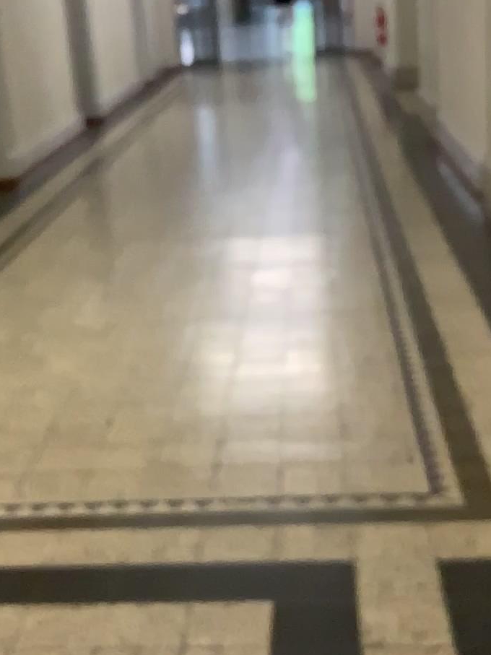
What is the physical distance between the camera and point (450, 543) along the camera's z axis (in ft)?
10.2

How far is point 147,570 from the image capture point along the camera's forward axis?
305 cm

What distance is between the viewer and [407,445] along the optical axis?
372 cm

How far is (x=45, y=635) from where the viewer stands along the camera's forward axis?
277cm

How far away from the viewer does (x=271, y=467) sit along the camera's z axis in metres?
3.62

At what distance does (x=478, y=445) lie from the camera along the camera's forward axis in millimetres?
3683

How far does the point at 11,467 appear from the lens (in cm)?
374

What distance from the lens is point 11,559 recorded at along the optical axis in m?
3.15
